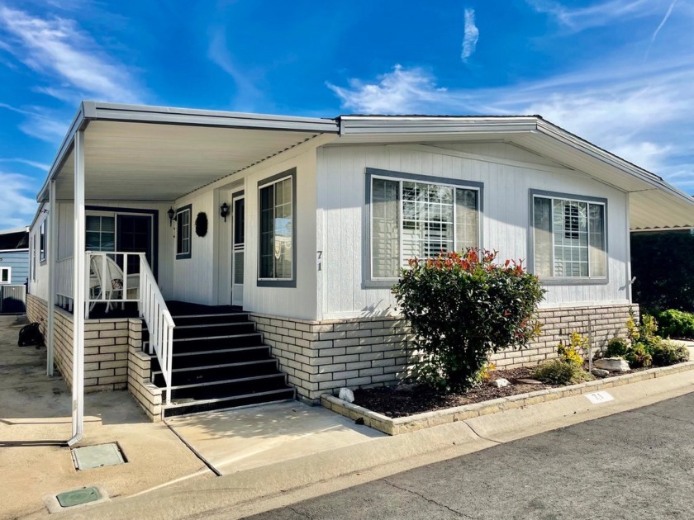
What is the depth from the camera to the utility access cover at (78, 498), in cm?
386.5
